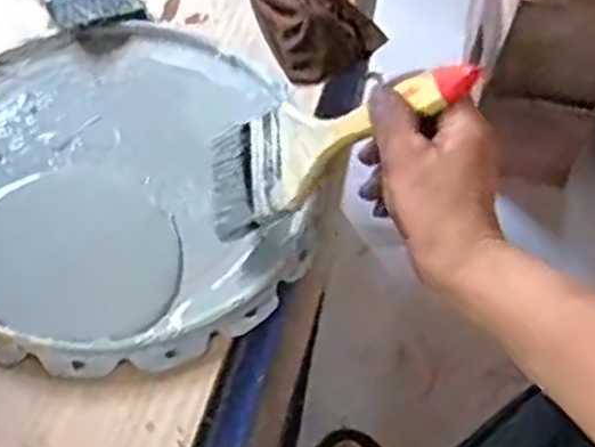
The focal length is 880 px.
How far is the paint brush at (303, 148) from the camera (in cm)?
52.5
